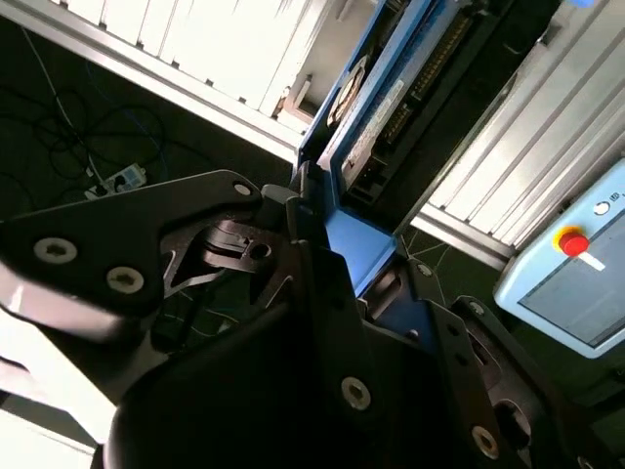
Q1. the camera and the spot at pixel 447,37 less than 15 cm apart?
A) No
B) Yes
A1. B

Q2. From the spot at pixel 447,37, how far is the spot at pixel 425,246?
A) 27.2 cm
B) 47.7 cm
C) 83.4 cm
D) 146.0 cm
A2. D

Q3. What's the z-distance of the spot at pixel 425,246 from the camera?
A) 150.7 cm
B) 221.6 cm
C) 69.7 cm
D) 102.5 cm
A3. A

Q4. Which one's nearer, the spot at pixel 166,69 or the spot at pixel 511,258?
A) the spot at pixel 166,69
B) the spot at pixel 511,258
A4. A

Q5. Depth estimate for the spot at pixel 304,86, please.
A) 118.8 cm
B) 39.0 cm
C) 68.1 cm
D) 22.3 cm
A5. B

Q6. how far away is the spot at pixel 511,258 from the spot at pixel 101,259
A) 22.5 cm
B) 54.2 cm
C) 34.9 cm
D) 14.5 cm
A6. B

